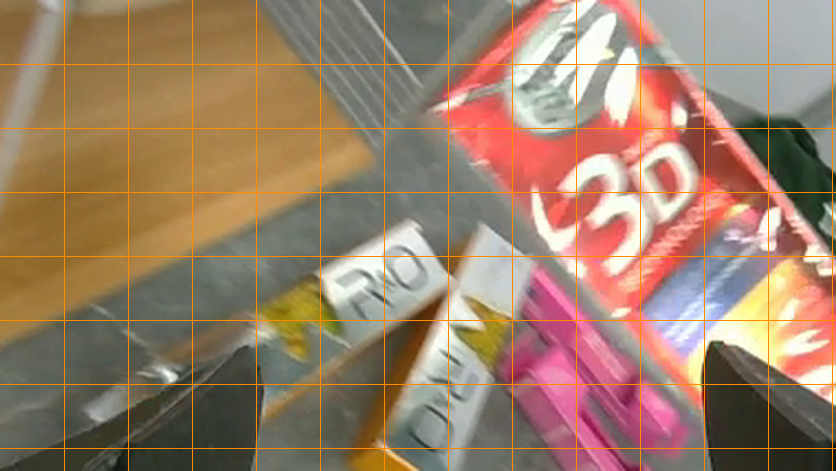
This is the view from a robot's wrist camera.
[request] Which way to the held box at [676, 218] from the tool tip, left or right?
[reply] Right
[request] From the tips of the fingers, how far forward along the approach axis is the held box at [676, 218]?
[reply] 7.1 centimeters
